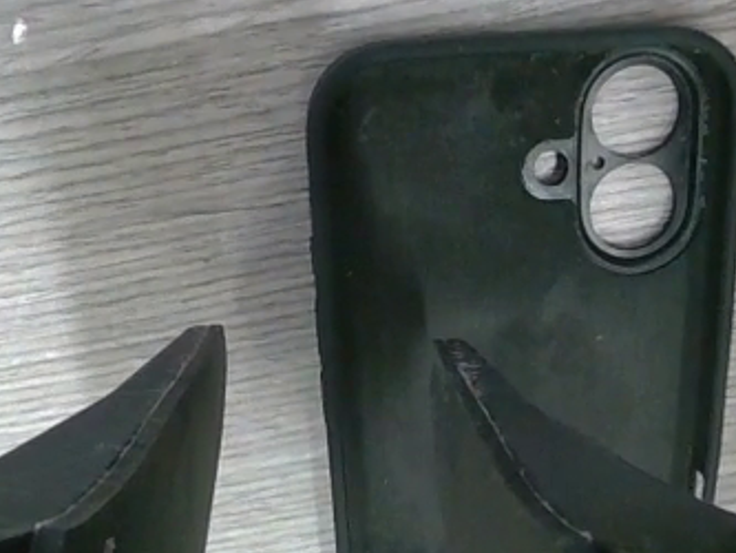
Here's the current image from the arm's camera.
Query: Work out how far the spot at [491, 268] is from the camera's viewpoint. I need it in inches.
Result: 6.4 inches
Query: Which is further off, the spot at [76, 465] or the spot at [82, 266]?
Result: The spot at [82, 266]
Query: Report the depth value at the spot at [23, 96]. I need it in inches.
Result: 5.8 inches
Query: What distance separates the spot at [164, 525] from the camera? I need it in inches.
Result: 3.7 inches
Query: how far away is the spot at [703, 414] from the camera in this shot
I need it in inches.
Result: 7.0 inches
Query: If you stretched a string from the spot at [49, 509] straight to the spot at [23, 96], how long would it be? I need it in inches.
Result: 3.7 inches
Query: how far away is the spot at [49, 509] from the camera in this shot
I need it in inches.
Result: 2.9 inches
Query: Distance between the spot at [164, 525] and the spot at [491, 268] please
I need it in inches.
Result: 3.4 inches
